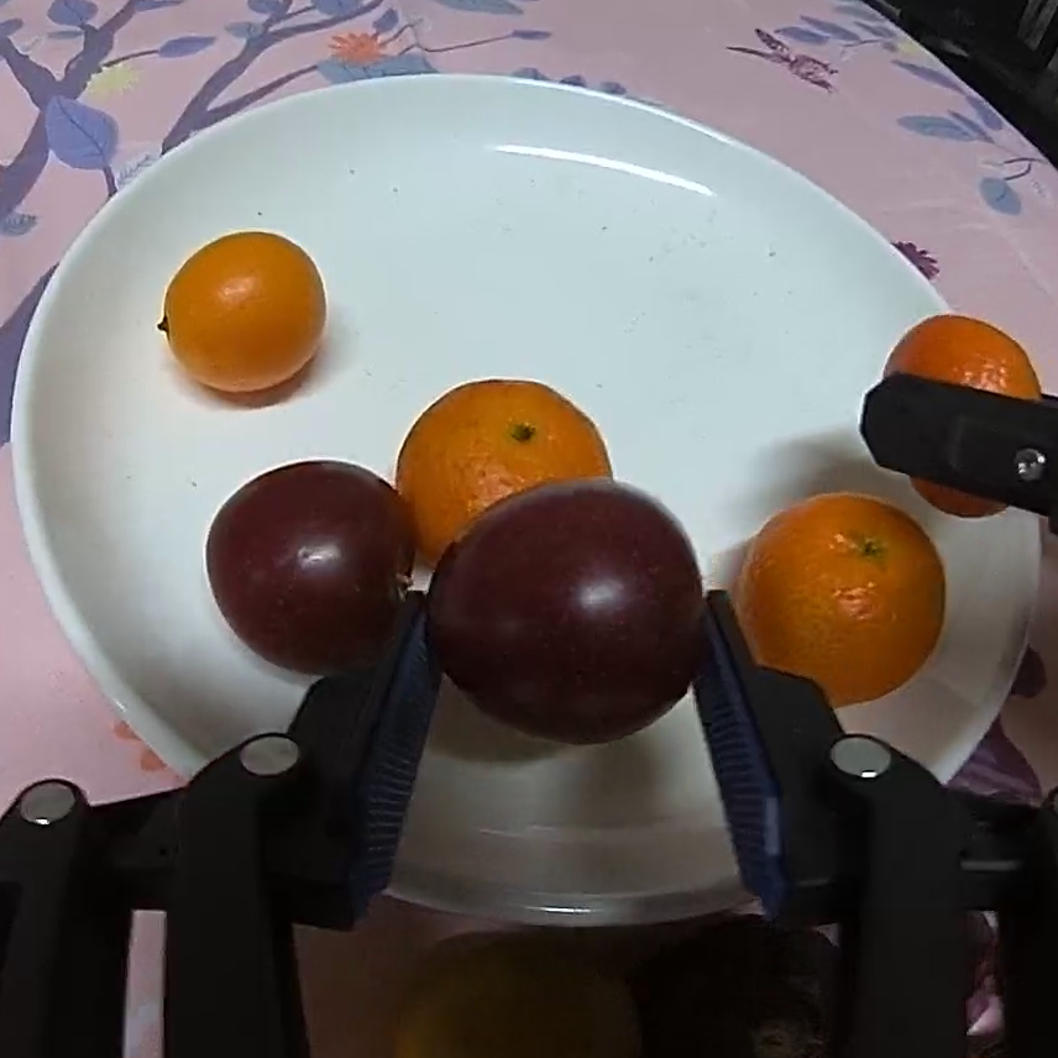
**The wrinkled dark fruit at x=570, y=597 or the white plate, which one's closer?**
The wrinkled dark fruit.

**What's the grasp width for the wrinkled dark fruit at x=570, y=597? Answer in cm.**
Approximately 4.1 cm.

